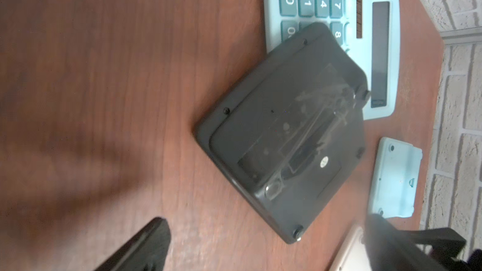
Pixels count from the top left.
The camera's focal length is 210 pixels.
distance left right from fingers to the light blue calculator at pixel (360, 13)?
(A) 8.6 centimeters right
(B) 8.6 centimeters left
(A)
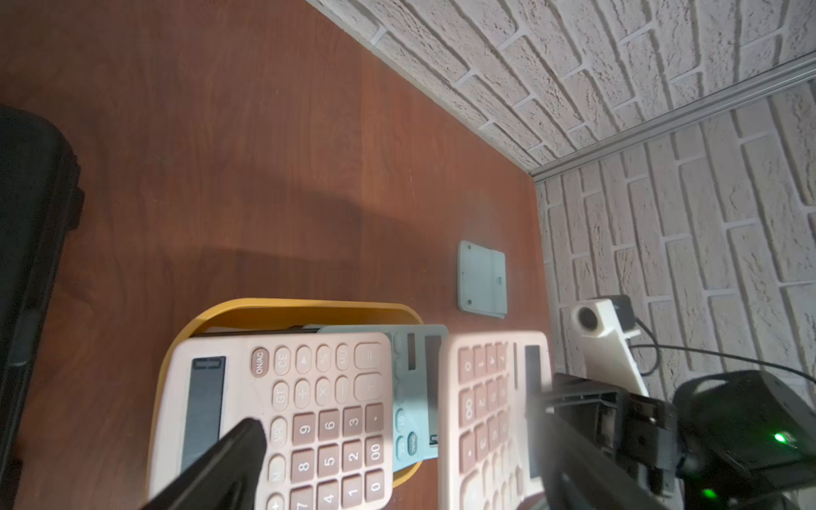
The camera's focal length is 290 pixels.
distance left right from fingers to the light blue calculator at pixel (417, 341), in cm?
1.6 centimeters right
